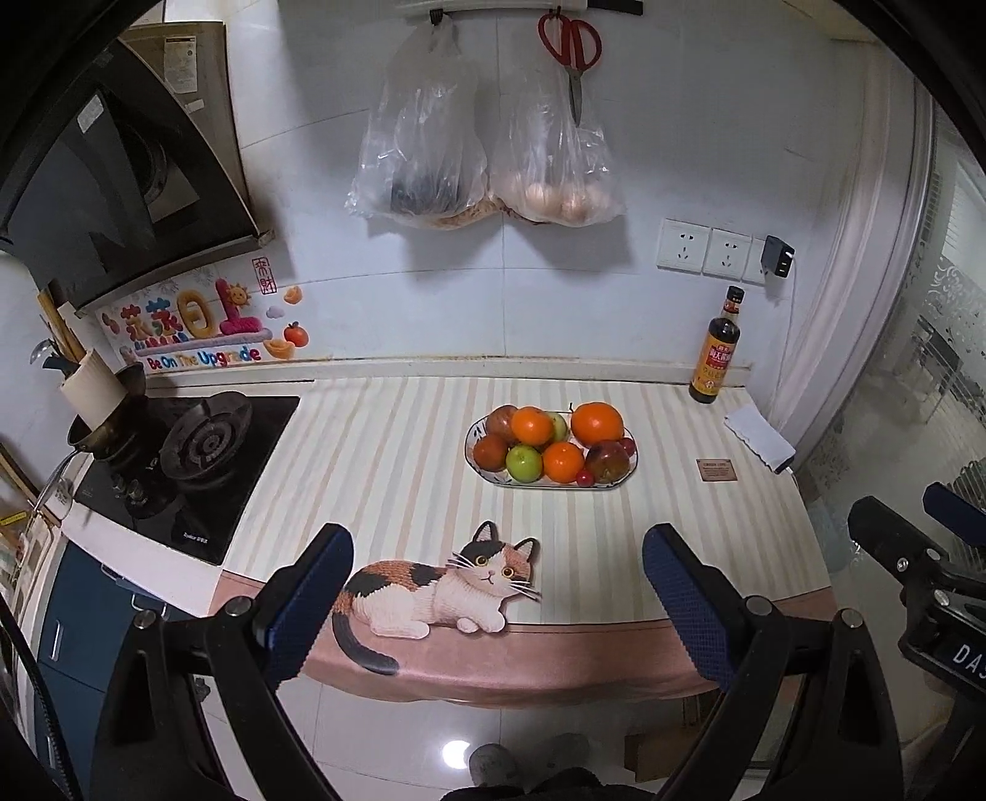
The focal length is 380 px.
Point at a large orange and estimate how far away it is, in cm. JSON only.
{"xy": [597, 421], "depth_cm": 56.5}
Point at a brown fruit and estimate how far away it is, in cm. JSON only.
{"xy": [491, 448], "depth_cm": 55.1}
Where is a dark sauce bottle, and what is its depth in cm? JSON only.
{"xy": [724, 332], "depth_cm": 58.1}
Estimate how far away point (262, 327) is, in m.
0.696
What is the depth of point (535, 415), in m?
0.538
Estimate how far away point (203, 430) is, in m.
0.639
